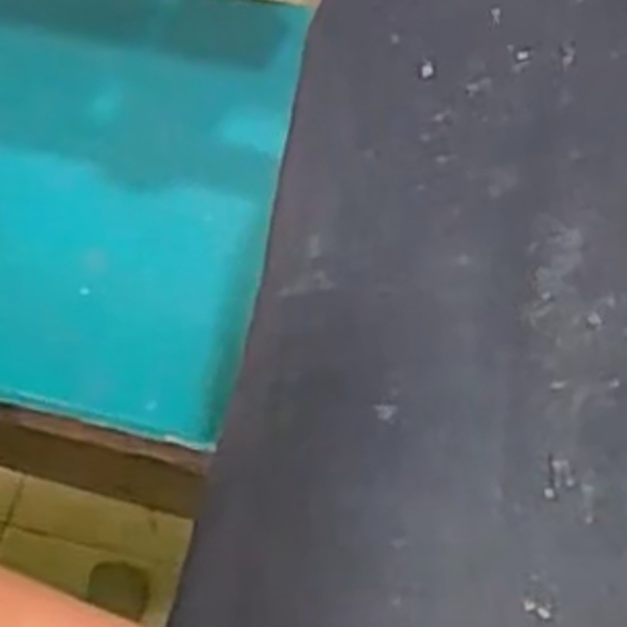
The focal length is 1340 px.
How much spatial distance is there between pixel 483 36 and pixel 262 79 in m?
0.375

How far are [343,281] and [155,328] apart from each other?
0.334 meters

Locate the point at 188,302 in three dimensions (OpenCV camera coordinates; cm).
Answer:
(-7.7, -0.7, 82.8)

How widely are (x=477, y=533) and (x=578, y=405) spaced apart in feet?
0.209

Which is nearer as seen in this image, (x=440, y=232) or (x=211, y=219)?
(x=440, y=232)

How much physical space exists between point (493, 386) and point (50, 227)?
1.544ft

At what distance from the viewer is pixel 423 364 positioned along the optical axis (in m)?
0.484

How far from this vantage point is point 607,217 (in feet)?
1.705

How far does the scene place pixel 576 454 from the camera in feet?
1.529

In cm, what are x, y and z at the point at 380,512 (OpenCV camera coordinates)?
(2.1, 6.4, 44.6)

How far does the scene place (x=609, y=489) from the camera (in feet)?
1.497

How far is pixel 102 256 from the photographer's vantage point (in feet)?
2.834

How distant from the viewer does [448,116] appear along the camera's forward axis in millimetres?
553

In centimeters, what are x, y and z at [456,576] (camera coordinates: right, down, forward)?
(4.5, 8.2, 43.7)

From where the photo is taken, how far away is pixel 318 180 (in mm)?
529

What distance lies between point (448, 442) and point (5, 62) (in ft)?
2.019

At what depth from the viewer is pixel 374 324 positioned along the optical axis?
1.604ft

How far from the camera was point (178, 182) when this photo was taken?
0.894m

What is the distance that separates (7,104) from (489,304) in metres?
0.536
